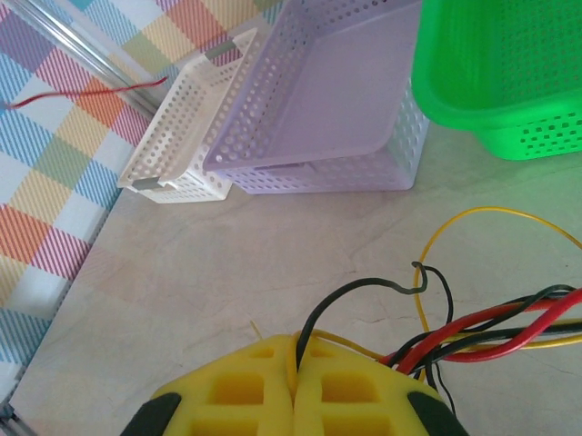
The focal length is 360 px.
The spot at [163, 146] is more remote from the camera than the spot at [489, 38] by 29.0 centimeters.
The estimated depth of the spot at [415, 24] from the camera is 46.5 centimeters.
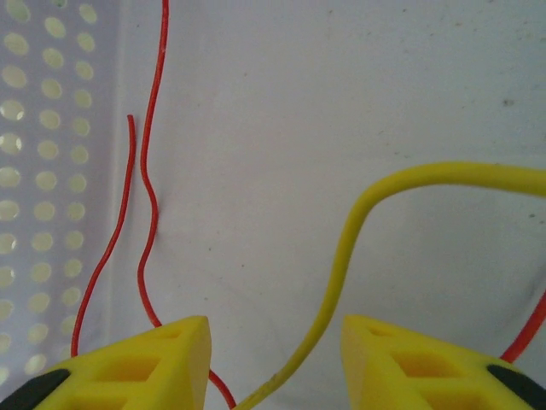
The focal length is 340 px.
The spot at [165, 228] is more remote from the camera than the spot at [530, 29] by 6.5 centimeters.
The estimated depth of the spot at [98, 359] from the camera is 6.9 centimeters.
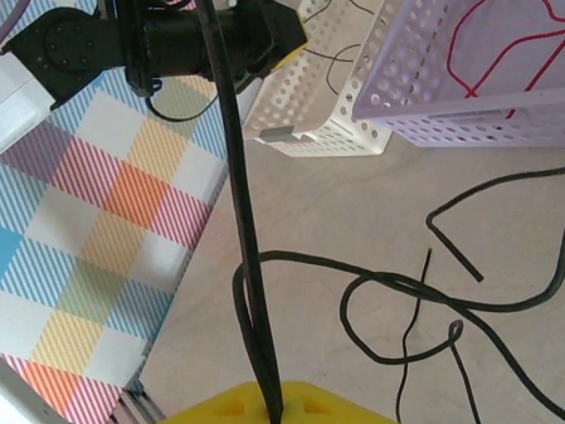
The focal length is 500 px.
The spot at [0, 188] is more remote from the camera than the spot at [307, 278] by 18.3 centimeters.
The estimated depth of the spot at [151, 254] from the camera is 84.5 centimeters.
